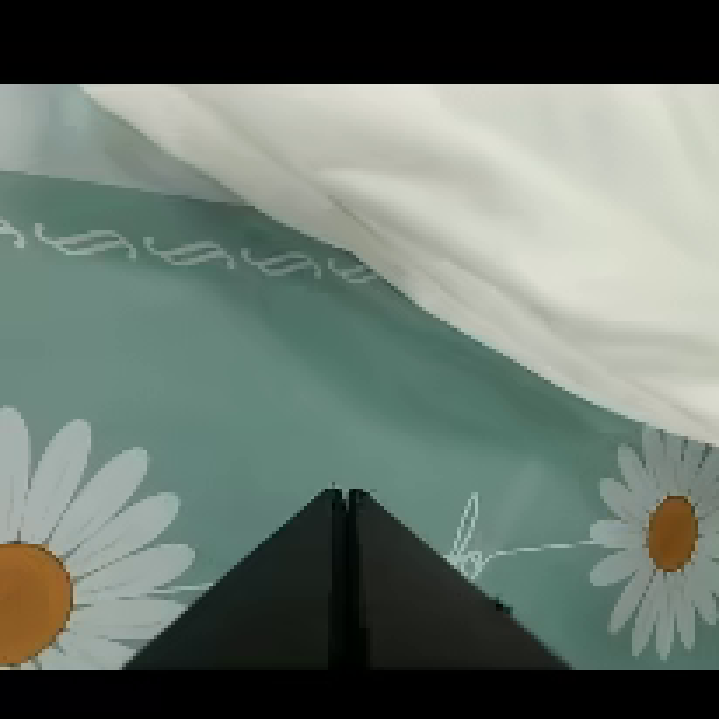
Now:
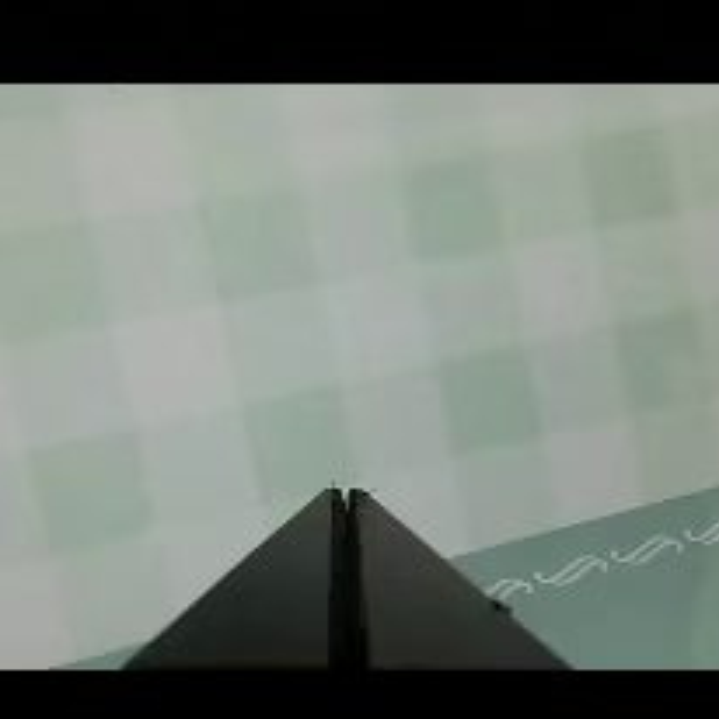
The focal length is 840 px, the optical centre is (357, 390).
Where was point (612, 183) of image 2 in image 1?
out of view
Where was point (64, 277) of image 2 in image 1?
out of view
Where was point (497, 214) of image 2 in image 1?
out of view
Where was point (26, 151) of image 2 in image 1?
out of view
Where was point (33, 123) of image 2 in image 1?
out of view
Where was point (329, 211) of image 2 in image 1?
out of view
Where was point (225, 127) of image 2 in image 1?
out of view
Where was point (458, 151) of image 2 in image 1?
out of view
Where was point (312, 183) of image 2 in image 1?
out of view
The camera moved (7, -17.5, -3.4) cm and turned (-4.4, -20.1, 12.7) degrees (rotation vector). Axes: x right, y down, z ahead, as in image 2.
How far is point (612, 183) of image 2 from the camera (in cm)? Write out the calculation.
Match in image 1: out of view, so can't triangulate
Depth: about 34.2 cm
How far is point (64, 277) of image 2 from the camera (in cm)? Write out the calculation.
Match in image 1: out of view, so can't triangulate
Depth: about 29.8 cm
